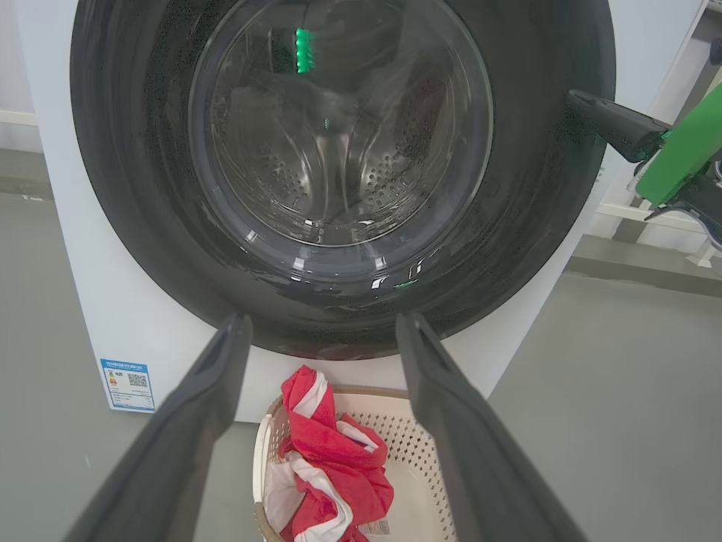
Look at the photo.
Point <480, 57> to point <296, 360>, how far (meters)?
About 0.410 m.
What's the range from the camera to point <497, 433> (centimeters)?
Estimated at 6.7 cm.
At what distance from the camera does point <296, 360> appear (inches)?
About 20.1 in.
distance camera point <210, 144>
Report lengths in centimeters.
Estimated at 38.4 cm.
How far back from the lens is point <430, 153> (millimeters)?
The camera is 409 mm from point <430, 153>.
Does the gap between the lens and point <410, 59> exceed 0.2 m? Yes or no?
yes
